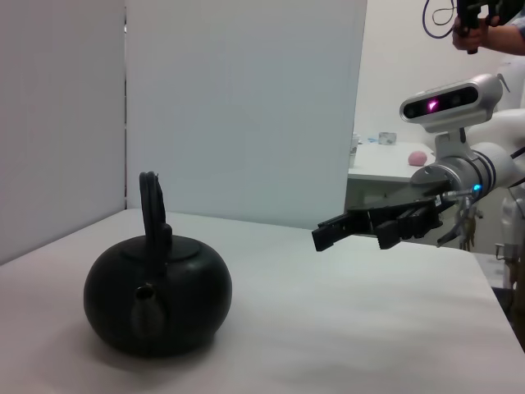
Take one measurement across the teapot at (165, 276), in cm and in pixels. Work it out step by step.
Real size ≈ 12.3 cm
Opposite edges: (110, 247), (228, 309)
Size in pixels = √((228 - 110)² + (309 - 247)²) = 133 px
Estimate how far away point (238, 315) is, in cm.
52.9
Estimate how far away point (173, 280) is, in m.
0.416
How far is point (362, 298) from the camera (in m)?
0.590
